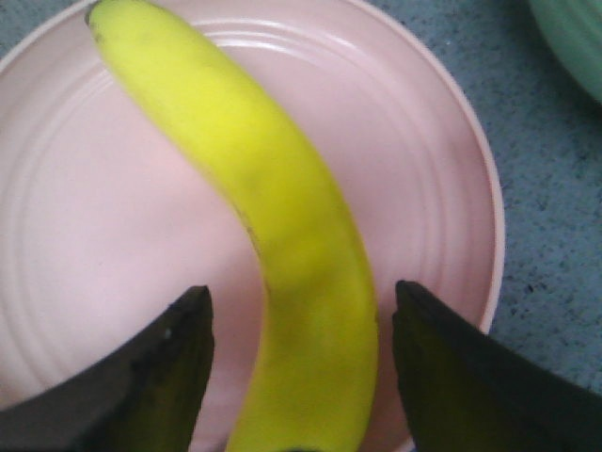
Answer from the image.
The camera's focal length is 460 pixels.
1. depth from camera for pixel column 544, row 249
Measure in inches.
About 7.4 in from the camera.
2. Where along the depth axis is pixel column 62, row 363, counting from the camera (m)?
It's about 0.159 m away.
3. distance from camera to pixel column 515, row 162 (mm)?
The camera is 196 mm from pixel column 515, row 162.
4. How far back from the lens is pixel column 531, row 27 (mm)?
Somewhere near 208 mm.
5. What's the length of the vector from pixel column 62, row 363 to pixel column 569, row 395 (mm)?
That's roughly 154 mm.
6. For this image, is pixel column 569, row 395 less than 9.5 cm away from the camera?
Yes
